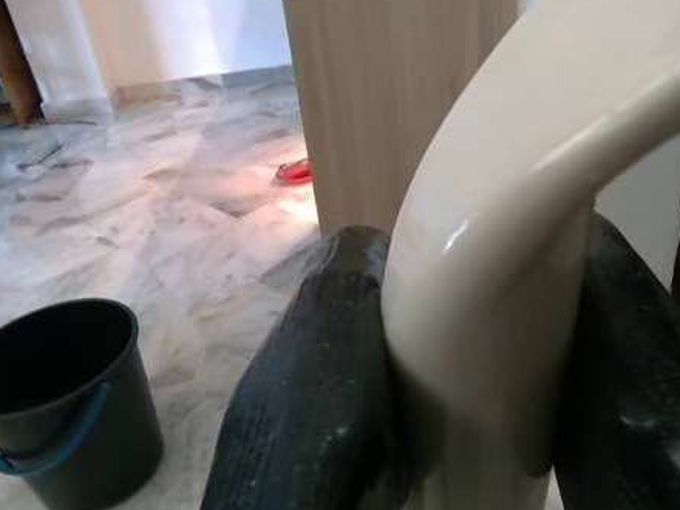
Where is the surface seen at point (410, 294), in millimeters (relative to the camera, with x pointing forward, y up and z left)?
(62, -4, -7)

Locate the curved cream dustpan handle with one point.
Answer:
[549, 173]

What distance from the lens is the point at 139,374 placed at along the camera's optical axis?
1.104 meters

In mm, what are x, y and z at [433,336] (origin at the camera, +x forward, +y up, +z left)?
(61, -8, -9)

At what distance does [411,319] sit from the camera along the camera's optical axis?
0.062 metres

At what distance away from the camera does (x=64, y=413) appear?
37.86 inches

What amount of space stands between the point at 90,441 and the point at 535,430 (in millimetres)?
1065

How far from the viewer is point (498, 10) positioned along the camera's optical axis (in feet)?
3.873

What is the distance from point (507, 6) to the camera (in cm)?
117.8

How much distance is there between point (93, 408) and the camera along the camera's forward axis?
0.983m

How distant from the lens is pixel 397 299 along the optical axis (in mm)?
64

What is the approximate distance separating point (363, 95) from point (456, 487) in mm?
1262

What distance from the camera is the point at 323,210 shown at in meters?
1.446
